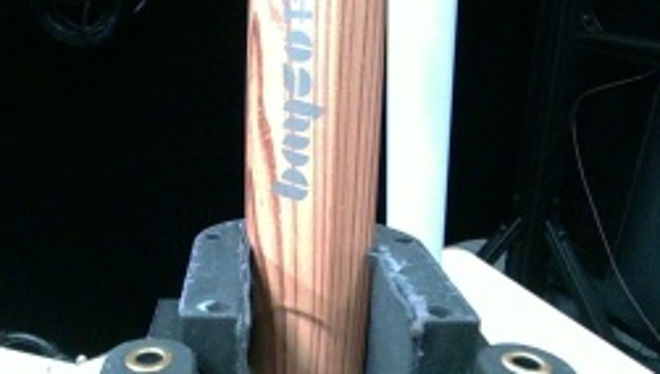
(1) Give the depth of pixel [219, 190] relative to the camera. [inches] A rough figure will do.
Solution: approx. 49 in
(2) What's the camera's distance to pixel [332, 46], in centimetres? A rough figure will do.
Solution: approx. 9 cm
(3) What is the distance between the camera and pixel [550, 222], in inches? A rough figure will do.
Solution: approx. 61 in
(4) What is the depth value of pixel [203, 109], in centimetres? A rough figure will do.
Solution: approx. 117 cm
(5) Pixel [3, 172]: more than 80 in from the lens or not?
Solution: no
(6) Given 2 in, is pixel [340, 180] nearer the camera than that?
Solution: no
